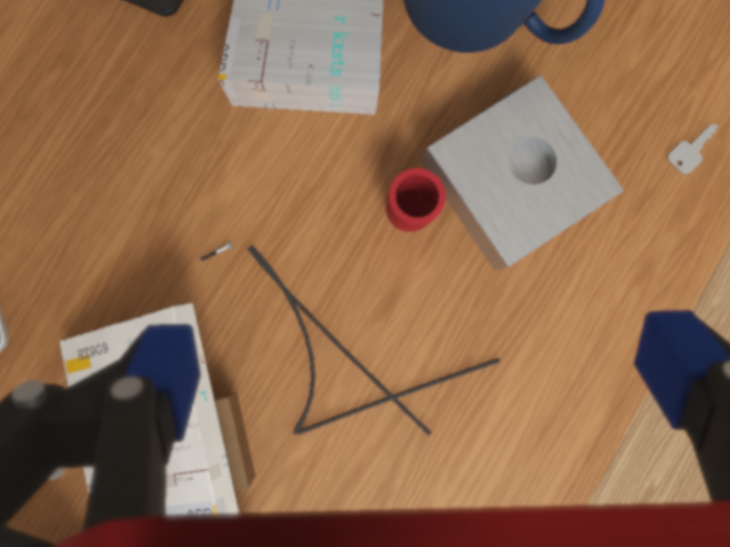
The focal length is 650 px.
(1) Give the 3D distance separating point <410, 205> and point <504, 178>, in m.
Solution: 0.06 m
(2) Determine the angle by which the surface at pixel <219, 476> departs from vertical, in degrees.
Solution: 30 degrees
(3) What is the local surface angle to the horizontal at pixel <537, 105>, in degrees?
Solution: 0 degrees
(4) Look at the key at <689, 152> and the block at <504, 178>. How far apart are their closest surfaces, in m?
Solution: 0.05 m
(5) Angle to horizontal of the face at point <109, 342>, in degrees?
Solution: 30 degrees
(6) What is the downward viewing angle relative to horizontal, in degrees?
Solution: 86 degrees
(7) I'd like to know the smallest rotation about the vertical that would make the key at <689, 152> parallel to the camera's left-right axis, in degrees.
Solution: 44 degrees
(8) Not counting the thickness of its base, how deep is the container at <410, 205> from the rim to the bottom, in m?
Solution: 0.04 m
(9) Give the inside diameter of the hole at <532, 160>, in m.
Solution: 0.03 m
